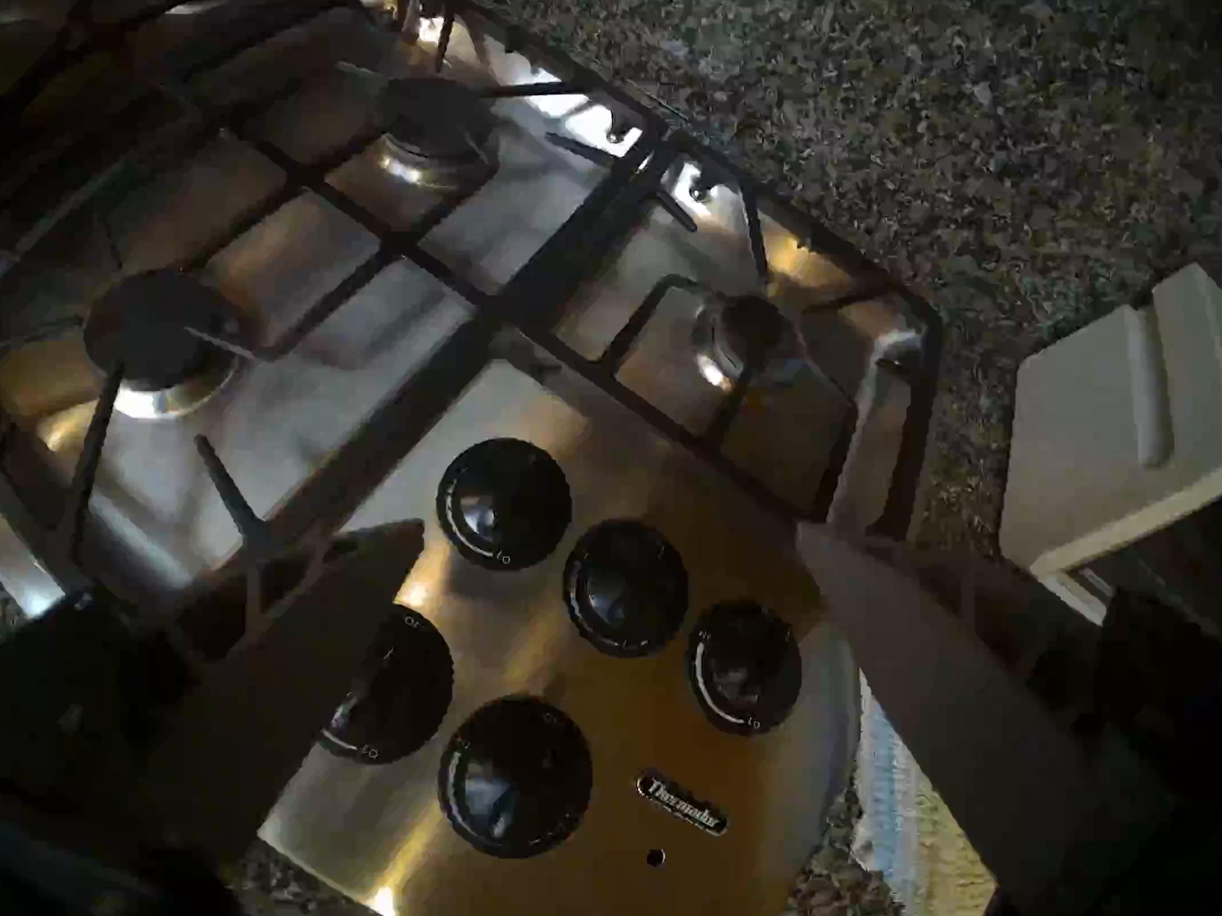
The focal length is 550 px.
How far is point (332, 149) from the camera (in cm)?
33.4
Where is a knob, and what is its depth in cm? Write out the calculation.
Position in the image: (626, 588)
Edge pixels: (625, 519), (625, 657)
Size in the image = 657 - 519 = 138 px
True size: about 6.8 cm
Distance from the camera = focal length * true size / size in the image = 550 * 6.8 / 138 = 27.1 cm
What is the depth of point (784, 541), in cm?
31.0
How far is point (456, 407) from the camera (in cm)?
30.0
